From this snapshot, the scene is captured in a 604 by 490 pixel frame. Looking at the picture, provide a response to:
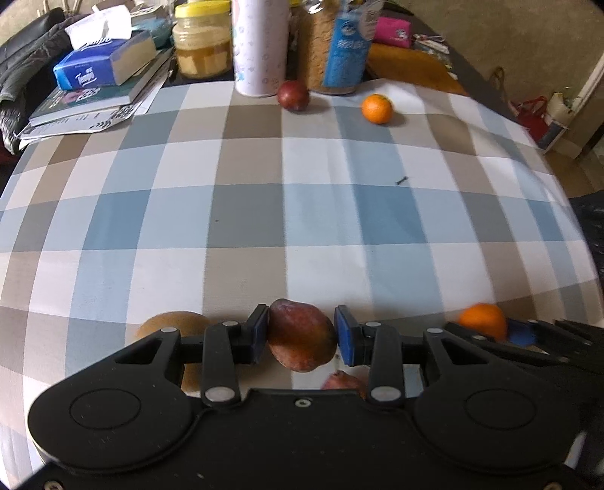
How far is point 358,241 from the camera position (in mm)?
233

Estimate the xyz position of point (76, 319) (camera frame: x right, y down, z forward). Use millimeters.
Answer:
(-193, 62, 174)

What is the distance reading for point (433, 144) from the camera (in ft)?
1.009

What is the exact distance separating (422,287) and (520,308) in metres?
0.122

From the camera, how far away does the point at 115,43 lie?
256 millimetres

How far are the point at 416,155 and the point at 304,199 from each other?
149mm

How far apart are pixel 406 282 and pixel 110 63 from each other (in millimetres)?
448

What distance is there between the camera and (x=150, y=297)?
0.193m

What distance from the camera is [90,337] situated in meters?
0.169

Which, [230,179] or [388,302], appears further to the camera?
[230,179]

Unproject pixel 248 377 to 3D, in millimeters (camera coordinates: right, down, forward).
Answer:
(-38, 90, 176)

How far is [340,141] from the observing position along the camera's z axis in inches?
11.34

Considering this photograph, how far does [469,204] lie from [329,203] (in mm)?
160

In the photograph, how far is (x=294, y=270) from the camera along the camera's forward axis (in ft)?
0.709

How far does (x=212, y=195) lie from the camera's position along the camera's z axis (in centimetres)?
24.0

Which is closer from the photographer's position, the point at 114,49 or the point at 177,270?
the point at 177,270

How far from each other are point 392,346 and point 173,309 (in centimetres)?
16.6

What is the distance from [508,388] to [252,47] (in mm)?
346

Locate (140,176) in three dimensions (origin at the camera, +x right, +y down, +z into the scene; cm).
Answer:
(-16.6, -7.1, 24.4)

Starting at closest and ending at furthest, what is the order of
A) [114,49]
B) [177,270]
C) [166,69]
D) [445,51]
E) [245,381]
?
[245,381] < [177,270] < [114,49] < [166,69] < [445,51]

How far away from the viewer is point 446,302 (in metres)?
0.215

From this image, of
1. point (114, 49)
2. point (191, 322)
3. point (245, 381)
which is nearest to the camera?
point (191, 322)

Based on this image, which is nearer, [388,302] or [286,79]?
[388,302]
